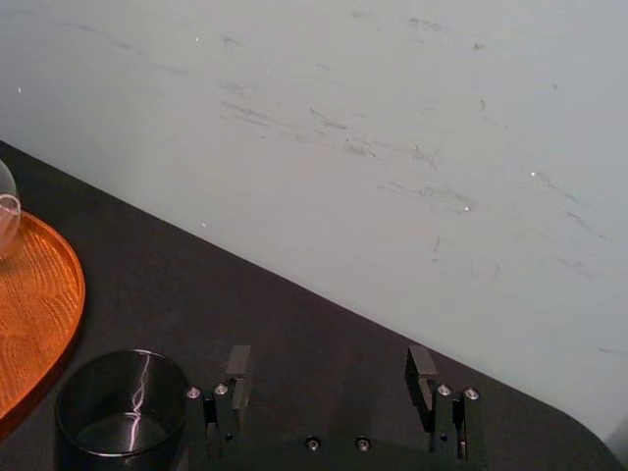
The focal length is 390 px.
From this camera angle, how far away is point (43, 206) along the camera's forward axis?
0.420m

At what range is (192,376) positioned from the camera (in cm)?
29.2

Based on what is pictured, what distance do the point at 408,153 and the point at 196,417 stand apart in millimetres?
297

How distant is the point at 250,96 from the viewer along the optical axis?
1.289 ft

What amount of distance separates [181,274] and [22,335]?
144 millimetres

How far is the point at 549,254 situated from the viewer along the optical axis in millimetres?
355

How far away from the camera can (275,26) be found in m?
0.363

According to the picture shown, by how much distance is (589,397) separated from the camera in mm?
390

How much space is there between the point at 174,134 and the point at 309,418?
332 millimetres

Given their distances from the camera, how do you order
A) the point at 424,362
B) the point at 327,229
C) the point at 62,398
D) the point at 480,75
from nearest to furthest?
the point at 424,362 → the point at 62,398 → the point at 480,75 → the point at 327,229

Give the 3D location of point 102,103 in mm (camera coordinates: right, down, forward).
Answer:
(-253, -163, 453)

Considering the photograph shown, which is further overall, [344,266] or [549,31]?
[344,266]

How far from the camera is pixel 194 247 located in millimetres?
441

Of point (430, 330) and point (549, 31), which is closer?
point (549, 31)

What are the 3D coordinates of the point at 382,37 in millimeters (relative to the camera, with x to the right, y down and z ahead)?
(58, -179, 338)

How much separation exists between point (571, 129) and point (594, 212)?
0.249ft

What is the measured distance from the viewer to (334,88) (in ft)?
1.198

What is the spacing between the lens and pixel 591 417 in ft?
1.299

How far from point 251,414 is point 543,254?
0.292 meters

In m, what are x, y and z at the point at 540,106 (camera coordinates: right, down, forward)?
(0.186, -0.112, 0.318)

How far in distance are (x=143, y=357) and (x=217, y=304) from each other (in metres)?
0.140

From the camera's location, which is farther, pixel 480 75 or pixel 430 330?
pixel 430 330

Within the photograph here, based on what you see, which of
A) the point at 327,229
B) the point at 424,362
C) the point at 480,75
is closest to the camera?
the point at 424,362
